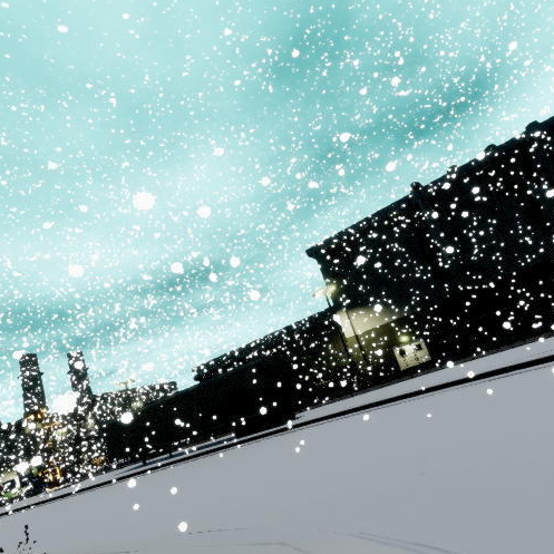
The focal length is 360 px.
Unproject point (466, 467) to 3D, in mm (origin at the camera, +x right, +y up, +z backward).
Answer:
(2438, -2468, -4348)

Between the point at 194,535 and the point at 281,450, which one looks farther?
the point at 281,450

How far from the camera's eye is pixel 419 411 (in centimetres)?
971

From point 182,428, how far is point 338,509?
19396 mm

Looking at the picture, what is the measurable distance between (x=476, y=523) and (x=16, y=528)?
19849 mm

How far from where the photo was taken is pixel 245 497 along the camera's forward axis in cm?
669

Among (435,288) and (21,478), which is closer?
(435,288)

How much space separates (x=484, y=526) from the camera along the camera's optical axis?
9.48 feet

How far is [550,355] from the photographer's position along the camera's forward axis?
10.2 m

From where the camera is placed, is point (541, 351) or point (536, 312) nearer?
point (541, 351)

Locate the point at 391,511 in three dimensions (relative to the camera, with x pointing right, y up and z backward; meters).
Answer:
(1.30, -2.67, -3.81)

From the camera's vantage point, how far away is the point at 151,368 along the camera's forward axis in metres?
5.50

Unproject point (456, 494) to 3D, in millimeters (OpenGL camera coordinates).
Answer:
(1966, -2393, -3677)

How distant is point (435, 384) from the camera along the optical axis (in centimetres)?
1256

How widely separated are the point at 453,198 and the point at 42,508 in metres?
39.7

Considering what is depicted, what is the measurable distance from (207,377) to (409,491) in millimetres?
57857

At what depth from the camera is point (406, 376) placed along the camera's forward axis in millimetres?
22564

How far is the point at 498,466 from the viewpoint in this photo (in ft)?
13.3

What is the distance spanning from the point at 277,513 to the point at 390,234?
34.6 meters

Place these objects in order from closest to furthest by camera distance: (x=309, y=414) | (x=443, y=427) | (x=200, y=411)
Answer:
(x=443, y=427) → (x=309, y=414) → (x=200, y=411)

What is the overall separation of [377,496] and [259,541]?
1760 mm

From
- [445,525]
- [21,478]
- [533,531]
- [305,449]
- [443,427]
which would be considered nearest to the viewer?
[533,531]

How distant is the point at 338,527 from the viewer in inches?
152
